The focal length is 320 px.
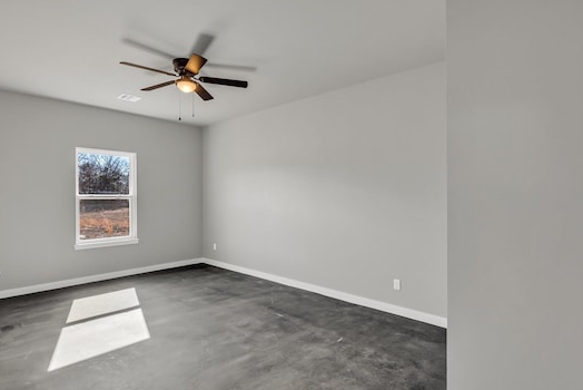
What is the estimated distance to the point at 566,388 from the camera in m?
1.35

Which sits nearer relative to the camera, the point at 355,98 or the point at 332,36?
the point at 332,36

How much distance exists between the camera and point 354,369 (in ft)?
8.13

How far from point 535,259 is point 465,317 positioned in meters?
0.43

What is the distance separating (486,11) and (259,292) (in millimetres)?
3944

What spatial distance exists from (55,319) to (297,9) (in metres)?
3.92

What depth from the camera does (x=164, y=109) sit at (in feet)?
17.1

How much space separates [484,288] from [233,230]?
4.74 meters

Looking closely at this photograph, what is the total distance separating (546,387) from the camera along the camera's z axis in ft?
4.56

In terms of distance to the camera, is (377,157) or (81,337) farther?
(377,157)

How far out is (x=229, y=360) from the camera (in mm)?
2613

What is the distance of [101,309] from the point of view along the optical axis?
12.4 feet

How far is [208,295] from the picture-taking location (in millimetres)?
4358

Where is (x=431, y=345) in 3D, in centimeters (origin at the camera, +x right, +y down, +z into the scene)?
(126, 136, 288)

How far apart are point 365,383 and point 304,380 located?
44cm

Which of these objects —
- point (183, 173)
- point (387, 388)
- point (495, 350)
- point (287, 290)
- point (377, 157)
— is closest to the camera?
point (495, 350)

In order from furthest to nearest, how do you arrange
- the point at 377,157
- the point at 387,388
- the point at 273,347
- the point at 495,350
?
the point at 377,157 > the point at 273,347 > the point at 387,388 > the point at 495,350

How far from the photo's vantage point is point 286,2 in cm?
240

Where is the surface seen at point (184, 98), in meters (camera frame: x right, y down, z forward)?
(-1.52, -1.36, 4.65)

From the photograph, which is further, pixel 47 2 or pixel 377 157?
pixel 377 157

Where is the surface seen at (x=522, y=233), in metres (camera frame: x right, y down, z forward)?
(1.05, 0.18, 1.47)

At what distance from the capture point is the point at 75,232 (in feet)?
16.0

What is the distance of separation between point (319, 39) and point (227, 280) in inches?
148
